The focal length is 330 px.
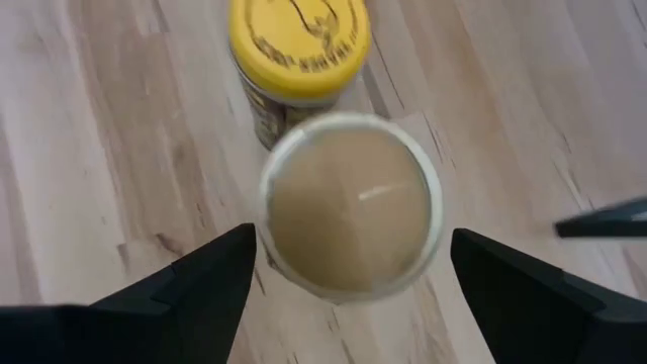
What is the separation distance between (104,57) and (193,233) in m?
0.127

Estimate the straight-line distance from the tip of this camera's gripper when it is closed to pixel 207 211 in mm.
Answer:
125

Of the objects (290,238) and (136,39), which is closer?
(290,238)

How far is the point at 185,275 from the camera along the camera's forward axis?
0.225ft

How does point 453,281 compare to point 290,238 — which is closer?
point 290,238

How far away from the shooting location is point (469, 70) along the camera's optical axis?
0.236m

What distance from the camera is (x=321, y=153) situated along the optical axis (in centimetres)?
10.0

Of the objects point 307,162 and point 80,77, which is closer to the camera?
point 307,162

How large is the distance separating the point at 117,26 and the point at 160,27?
2.6cm

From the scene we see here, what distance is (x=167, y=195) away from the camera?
20.1 centimetres

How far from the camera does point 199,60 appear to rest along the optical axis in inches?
8.42

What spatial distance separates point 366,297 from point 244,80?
0.085m

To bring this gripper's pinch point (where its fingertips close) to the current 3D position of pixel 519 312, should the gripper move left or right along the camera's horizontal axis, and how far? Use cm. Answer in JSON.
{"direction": "right", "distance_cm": 3.4}

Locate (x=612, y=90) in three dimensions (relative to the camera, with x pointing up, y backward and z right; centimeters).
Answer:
(7.3, -24.8, 22.0)

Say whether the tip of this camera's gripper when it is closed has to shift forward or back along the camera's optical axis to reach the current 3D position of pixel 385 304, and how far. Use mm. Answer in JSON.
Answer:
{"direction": "forward", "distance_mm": 100}

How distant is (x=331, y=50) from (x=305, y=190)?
0.048 meters

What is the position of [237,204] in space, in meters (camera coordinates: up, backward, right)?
(-0.012, -0.205, -0.055)

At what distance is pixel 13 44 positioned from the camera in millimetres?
202

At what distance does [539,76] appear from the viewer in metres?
0.242

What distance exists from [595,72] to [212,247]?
0.306 meters

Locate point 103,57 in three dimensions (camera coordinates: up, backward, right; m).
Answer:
(0.082, -0.207, -0.142)

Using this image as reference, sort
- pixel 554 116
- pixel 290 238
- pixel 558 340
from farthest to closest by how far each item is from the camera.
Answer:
pixel 554 116 → pixel 290 238 → pixel 558 340

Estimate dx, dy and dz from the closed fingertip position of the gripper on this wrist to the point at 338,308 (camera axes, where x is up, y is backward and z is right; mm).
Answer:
(-60, -96, -2)

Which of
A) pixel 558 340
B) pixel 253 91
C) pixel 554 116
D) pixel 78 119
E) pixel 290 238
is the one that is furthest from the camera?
pixel 554 116

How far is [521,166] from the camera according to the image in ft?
0.759

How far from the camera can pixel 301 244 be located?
3.79 inches

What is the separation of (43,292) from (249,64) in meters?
0.188
